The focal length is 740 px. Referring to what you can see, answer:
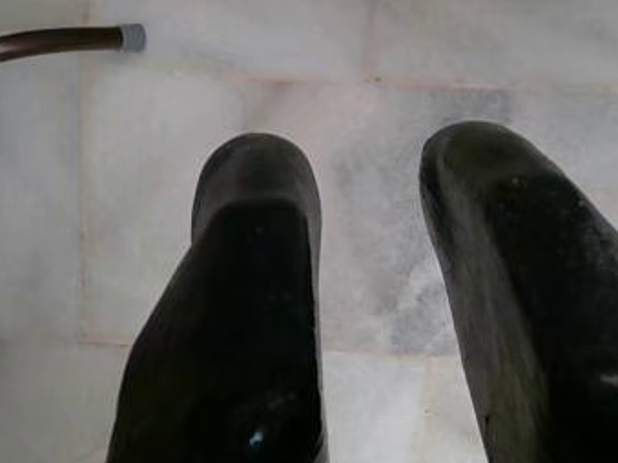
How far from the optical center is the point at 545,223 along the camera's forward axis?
0.068 metres

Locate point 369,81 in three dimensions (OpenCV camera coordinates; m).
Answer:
(0.058, -0.146, 0.695)

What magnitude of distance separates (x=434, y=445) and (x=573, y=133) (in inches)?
12.37

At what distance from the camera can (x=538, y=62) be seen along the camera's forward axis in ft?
2.284

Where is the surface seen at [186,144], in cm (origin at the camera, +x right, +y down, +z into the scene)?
(-11.6, -8.4, 69.1)

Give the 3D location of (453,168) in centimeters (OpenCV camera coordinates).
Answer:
(1.7, -0.8, 8.7)

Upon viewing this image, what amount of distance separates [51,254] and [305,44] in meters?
0.312

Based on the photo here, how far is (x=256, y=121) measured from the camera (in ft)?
2.272

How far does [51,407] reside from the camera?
2.198 ft

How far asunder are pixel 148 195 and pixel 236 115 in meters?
0.112

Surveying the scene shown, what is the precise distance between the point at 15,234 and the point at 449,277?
2.162 feet

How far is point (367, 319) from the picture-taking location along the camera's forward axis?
2.217 feet

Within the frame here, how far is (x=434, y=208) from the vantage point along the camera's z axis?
0.321 feet

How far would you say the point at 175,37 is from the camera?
701 millimetres

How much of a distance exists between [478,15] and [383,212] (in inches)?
8.50

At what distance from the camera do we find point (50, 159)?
0.691 metres

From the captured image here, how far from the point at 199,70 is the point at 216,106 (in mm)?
40

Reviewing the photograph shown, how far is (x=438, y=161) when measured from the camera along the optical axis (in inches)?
3.68
